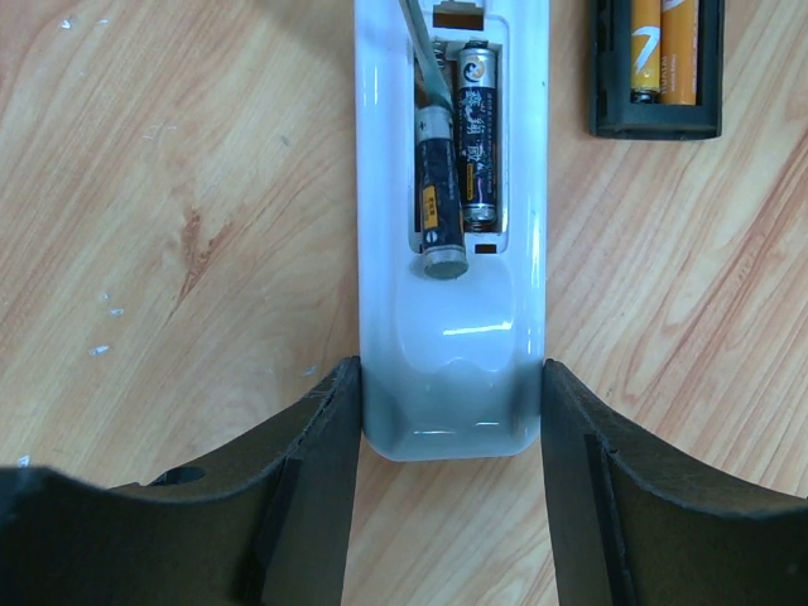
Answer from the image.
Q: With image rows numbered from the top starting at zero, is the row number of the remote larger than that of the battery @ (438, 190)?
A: yes
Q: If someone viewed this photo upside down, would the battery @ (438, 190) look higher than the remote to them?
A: no
